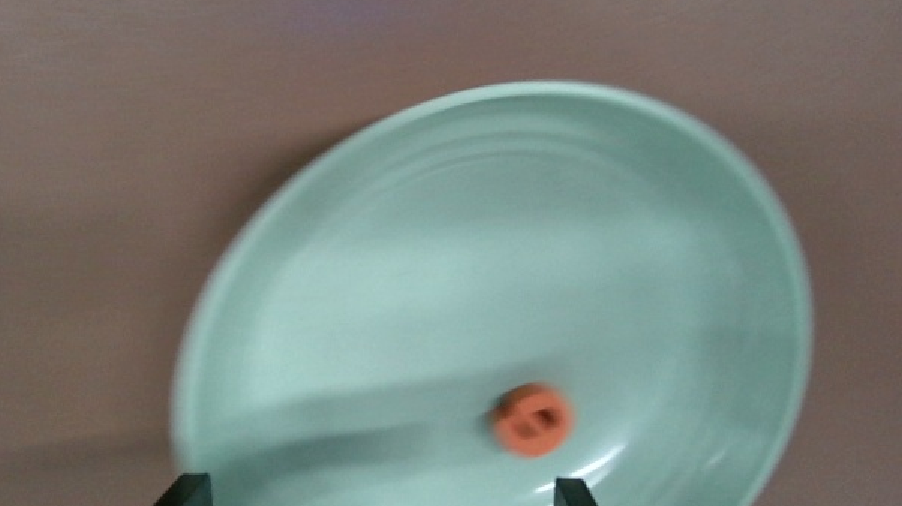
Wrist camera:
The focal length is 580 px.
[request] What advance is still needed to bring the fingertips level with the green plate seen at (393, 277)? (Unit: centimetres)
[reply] 1.9 centimetres.
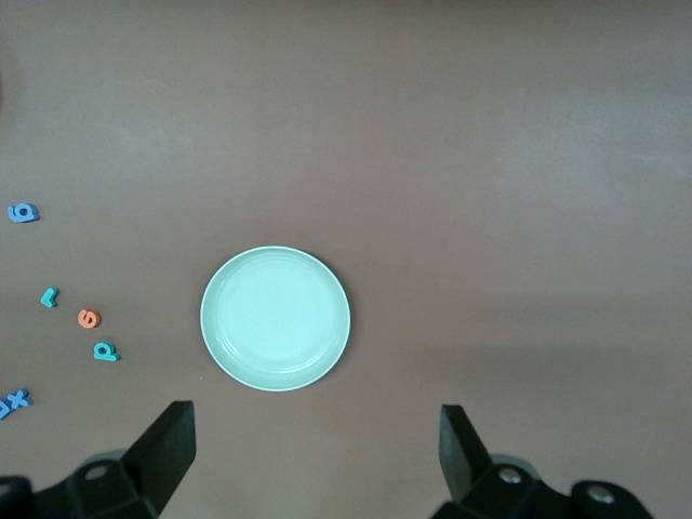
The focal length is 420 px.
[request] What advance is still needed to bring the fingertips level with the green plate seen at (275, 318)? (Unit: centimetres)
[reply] 40.6 centimetres.
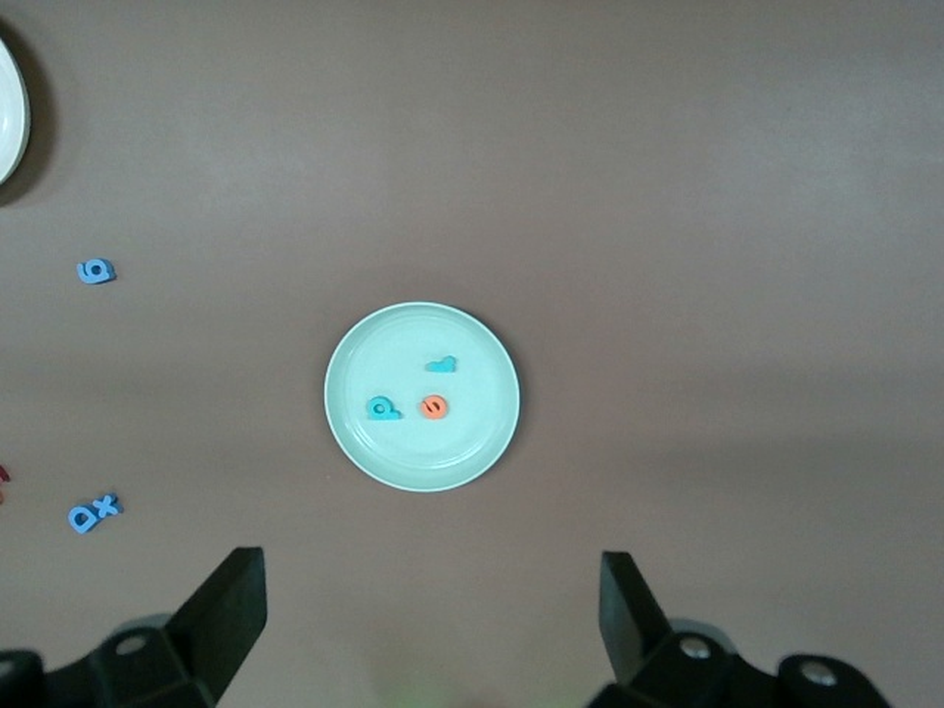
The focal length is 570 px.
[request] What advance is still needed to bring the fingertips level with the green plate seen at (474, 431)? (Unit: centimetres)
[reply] 42.9 centimetres.
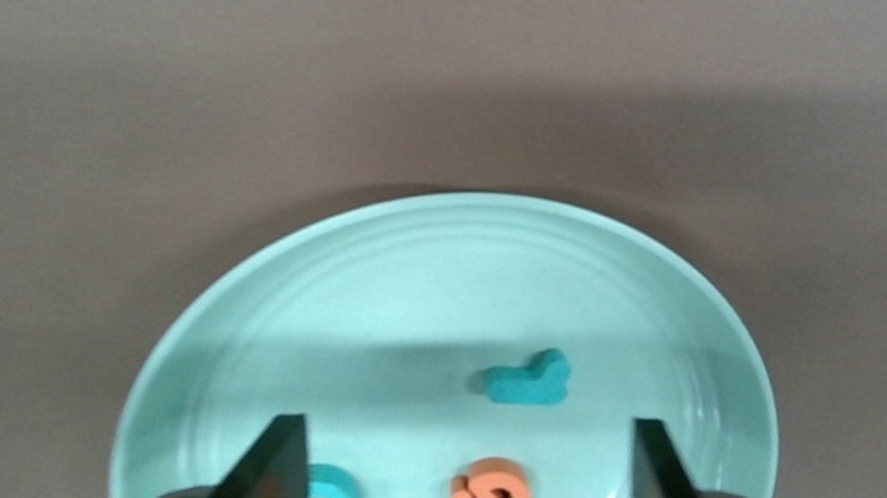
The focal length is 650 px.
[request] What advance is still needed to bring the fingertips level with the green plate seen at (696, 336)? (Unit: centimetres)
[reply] 3.8 centimetres.
